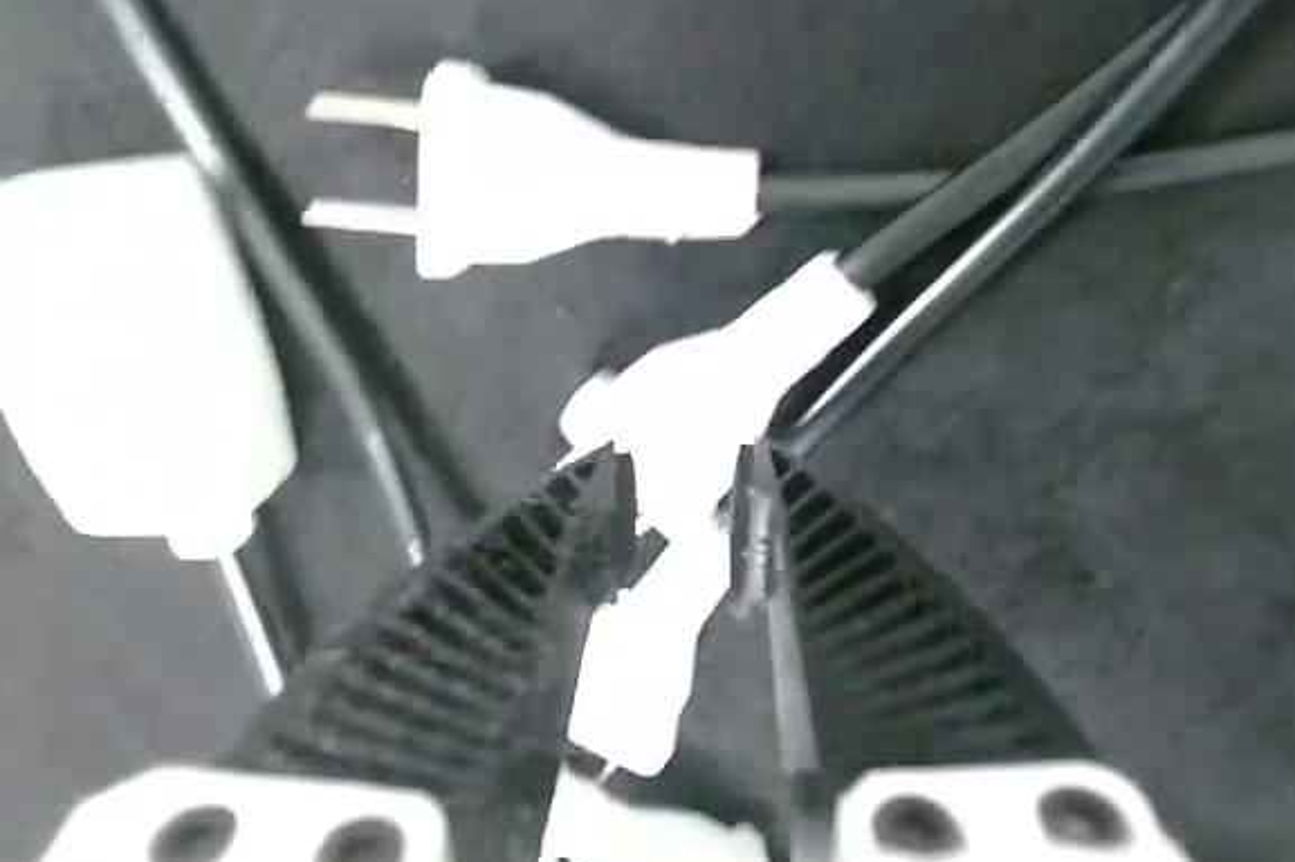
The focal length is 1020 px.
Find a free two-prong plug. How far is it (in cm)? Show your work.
Pixel: (539, 176)
Edges: (516, 86), (541, 259)
Size in pixels = √((541 − 516)² + (259 − 86)²) = 175 px
Physical size ≈ 2.2 cm
Depth = focal length × physical size / size in pixels = 1020 × 2.2 / 175 = 12.8 cm
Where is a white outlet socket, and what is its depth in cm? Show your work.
Pixel: (129, 355)
Edges: (111, 163), (162, 537)
Size in pixels = √((162 − 111)² + (537 − 163)²) = 377 px
Physical size ≈ 5.3 cm
Depth = focal length × physical size / size in pixels = 1020 × 5.3 / 377 = 14.3 cm
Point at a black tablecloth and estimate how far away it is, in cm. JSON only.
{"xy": [1168, 490], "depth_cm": 12.9}
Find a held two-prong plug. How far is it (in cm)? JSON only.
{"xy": [685, 405], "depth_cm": 13.0}
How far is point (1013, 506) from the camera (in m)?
0.134
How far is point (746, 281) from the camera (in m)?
0.130
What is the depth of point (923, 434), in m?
0.133
